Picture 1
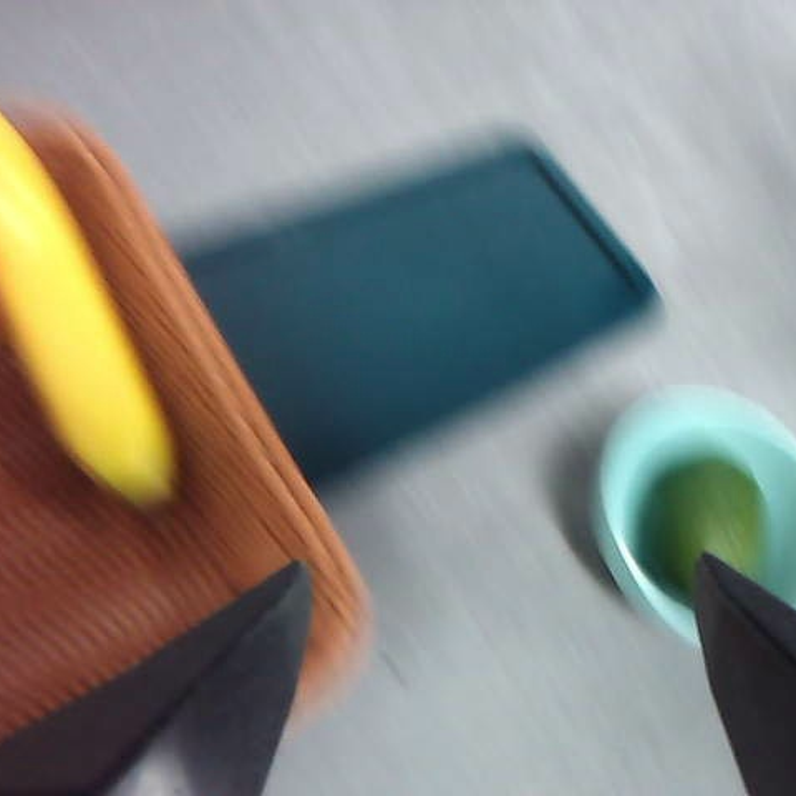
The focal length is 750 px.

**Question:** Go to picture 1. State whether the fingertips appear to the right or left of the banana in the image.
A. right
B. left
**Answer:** A.

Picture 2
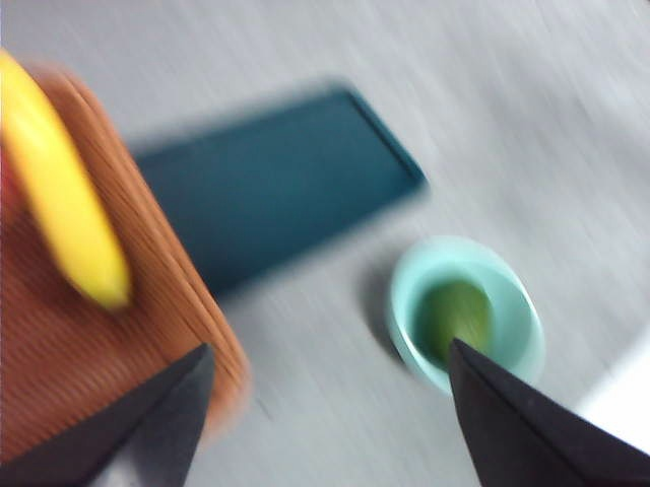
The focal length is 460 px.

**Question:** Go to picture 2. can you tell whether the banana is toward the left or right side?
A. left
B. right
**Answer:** A.

